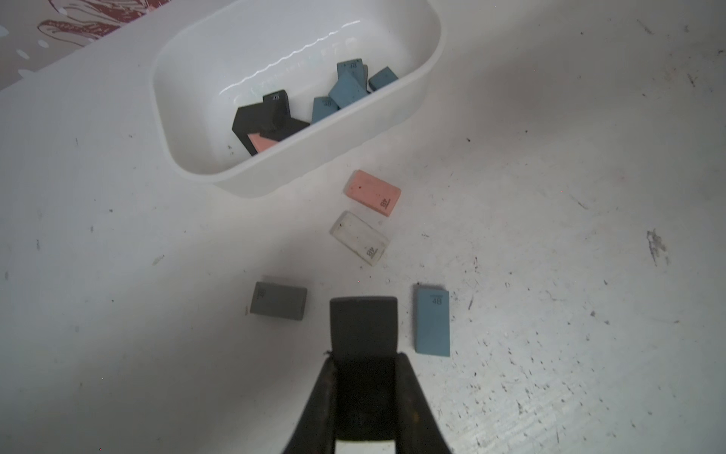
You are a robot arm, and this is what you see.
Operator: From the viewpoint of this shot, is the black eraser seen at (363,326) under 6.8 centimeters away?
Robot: no
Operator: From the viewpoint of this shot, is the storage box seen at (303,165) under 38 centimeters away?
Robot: yes
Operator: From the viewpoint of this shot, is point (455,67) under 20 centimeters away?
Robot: no
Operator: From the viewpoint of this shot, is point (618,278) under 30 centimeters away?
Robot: yes
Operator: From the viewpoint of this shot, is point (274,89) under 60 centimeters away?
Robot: yes
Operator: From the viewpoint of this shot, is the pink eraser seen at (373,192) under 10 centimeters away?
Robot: no
